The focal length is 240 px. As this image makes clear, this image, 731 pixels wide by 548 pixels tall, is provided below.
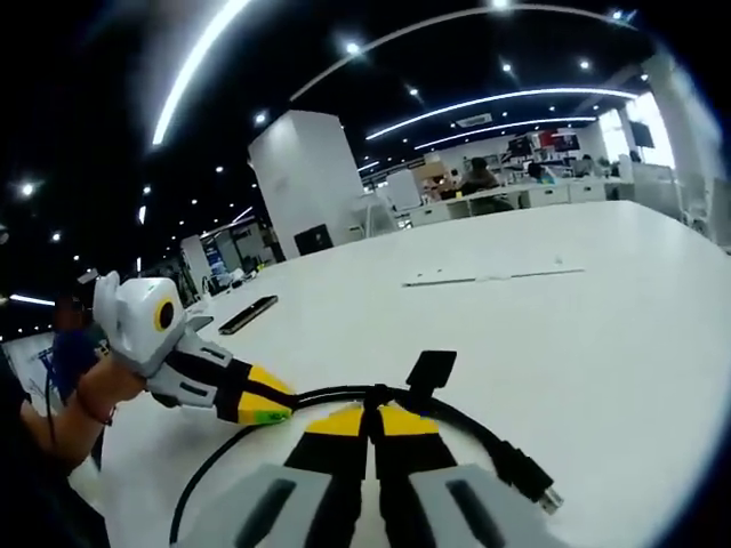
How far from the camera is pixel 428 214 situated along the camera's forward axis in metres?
2.177

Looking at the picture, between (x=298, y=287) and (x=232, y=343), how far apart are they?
0.278 metres

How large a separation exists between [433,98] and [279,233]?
11.950 ft

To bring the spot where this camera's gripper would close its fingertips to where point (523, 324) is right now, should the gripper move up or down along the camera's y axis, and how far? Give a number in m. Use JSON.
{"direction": "up", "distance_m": 0.023}

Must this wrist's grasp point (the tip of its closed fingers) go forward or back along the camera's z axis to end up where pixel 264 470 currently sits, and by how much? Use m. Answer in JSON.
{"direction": "back", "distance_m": 0.078}

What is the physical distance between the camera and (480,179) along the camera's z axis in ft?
8.145

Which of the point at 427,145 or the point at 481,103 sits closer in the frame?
the point at 481,103

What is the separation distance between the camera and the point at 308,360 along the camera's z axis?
10.80 inches

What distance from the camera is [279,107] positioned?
7.620 ft

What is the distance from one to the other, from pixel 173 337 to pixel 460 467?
227 millimetres

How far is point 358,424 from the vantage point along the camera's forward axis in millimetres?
88

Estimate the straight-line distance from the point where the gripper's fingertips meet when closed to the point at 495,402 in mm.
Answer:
79

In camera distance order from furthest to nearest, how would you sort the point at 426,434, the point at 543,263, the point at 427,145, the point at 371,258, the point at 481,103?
the point at 427,145 → the point at 481,103 → the point at 371,258 → the point at 543,263 → the point at 426,434

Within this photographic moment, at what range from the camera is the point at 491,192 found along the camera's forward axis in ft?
6.217

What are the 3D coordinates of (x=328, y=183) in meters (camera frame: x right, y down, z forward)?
(-0.501, -1.334, 2.727)

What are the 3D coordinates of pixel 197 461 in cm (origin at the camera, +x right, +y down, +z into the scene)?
(-16.5, 16.3, 14.0)

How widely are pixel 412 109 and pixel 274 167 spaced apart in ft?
9.555

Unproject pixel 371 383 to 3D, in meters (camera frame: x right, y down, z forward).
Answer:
(0.002, 0.082, 0.204)

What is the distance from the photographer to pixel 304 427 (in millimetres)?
172

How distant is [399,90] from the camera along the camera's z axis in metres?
2.815

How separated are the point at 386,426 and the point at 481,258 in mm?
380

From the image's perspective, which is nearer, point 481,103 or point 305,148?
point 305,148

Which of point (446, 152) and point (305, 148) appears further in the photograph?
point (446, 152)

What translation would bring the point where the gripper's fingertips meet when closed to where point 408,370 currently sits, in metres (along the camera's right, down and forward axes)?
(0.024, 0.015, 0.076)

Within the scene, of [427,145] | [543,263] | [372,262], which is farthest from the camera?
[427,145]

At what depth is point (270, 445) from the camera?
0.158 meters

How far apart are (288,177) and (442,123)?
4154 mm
